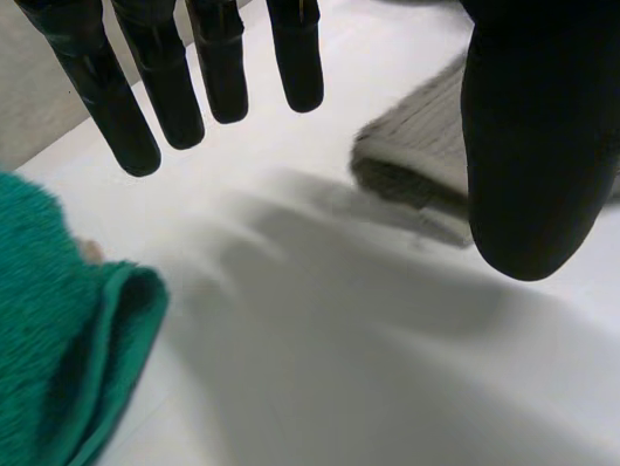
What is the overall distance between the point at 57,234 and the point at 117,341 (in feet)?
0.147

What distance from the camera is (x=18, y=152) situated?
1.854ft

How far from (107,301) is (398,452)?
15.1cm

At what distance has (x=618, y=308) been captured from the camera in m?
0.238

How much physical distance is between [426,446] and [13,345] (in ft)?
0.585

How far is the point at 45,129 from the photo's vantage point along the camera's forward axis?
578mm

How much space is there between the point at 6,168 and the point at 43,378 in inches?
21.09

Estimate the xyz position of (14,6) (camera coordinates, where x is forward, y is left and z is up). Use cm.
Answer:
(52.6, 35.1, 26.9)

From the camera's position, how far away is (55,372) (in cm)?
14.1

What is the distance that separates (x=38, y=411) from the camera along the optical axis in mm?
134

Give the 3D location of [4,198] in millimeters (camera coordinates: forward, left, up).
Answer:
(162, 111, 13)

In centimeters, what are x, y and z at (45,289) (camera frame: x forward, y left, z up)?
(14.9, 8.8, -1.9)

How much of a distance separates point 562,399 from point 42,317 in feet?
0.718

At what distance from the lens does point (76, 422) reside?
143mm

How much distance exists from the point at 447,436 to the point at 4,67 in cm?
61.3

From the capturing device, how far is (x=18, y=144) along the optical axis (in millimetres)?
563

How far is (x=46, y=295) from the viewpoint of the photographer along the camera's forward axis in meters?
0.149

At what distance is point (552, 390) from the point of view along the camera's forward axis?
21.8 centimetres
